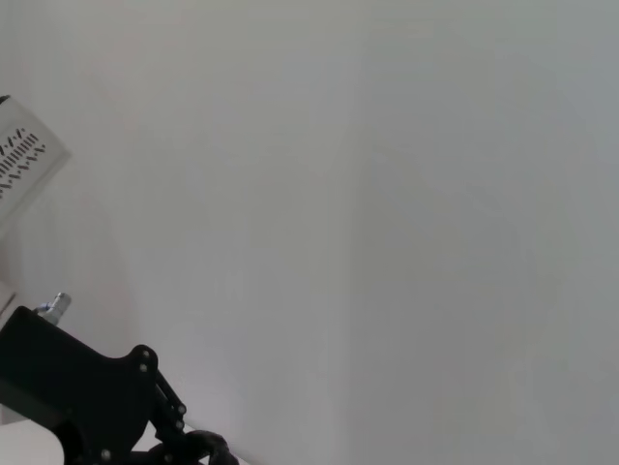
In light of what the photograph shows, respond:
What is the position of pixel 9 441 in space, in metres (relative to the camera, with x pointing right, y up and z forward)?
(-0.372, -0.251, 0.716)

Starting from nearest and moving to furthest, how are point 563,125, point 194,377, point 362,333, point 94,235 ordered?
point 563,125 < point 362,333 < point 194,377 < point 94,235

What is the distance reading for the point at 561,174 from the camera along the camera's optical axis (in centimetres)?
36.5

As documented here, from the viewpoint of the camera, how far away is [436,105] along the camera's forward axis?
0.420 metres

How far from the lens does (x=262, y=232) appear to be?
58.1 centimetres

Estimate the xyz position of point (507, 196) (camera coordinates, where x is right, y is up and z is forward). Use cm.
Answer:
(12.7, 2.5, 39.2)

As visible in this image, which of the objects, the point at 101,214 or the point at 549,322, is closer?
the point at 549,322

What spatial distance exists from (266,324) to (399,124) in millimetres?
258

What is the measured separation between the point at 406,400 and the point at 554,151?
0.227 meters

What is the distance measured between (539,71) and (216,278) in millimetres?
406

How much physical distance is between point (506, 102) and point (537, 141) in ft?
0.110

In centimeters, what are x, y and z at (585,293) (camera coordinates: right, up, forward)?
(16.6, -3.6, 36.3)

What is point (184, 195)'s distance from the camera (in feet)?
2.206

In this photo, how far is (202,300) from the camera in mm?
675

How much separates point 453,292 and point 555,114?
0.142 m

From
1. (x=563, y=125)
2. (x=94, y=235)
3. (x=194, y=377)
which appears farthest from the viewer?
(x=94, y=235)

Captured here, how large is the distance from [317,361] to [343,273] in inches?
3.77

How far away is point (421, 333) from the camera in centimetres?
45.6

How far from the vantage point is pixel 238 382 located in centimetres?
64.7

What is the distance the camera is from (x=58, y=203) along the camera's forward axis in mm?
920

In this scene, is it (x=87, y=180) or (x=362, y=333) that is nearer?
(x=362, y=333)

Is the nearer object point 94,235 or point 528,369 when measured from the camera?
point 528,369

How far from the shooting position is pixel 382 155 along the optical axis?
460mm
